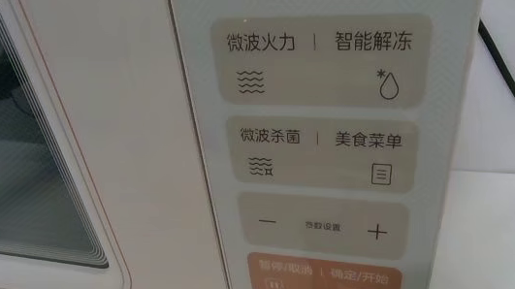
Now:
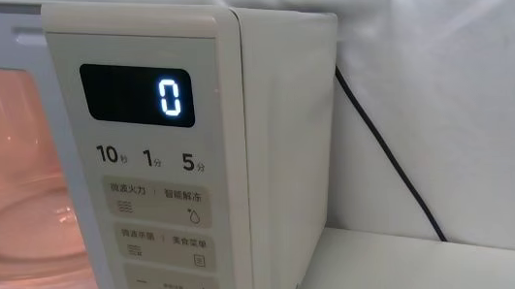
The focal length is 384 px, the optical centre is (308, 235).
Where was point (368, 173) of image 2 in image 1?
[470, 94]
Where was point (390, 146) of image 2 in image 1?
[504, 55]
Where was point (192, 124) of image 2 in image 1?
out of view
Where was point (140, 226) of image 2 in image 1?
[276, 119]
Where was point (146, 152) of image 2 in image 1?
out of view
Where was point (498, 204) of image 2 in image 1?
out of view
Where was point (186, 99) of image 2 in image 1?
out of view
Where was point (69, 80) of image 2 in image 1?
out of view
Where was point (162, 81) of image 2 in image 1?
out of view
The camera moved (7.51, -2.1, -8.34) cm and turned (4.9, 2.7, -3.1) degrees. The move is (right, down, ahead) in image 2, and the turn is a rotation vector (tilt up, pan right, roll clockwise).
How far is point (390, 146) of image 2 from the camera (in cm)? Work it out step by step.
Match in image 1: (504, 55)
Lens distortion: small
Without the rotation = (504, 55) rotated by (-4.9, -2.7, 3.1) degrees = (484, 107)
Disparity in x = 484 − 390 = 94 px
Pixels from centre = 484 − 308 = 176 px
Depth = (focal length × move right − pixels from centre × move ahead) ÷ disparity = (384 × 7.51 − 176 × (-8.34)) ÷ 94 = (2883.84 − (-1467.84)) ÷ 94 = 4351.68 ÷ 94 = 46.3 cm
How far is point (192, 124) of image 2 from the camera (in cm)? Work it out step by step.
Match in image 1: out of view, so can't triangulate
Estimated depth ≈ 16.6 cm
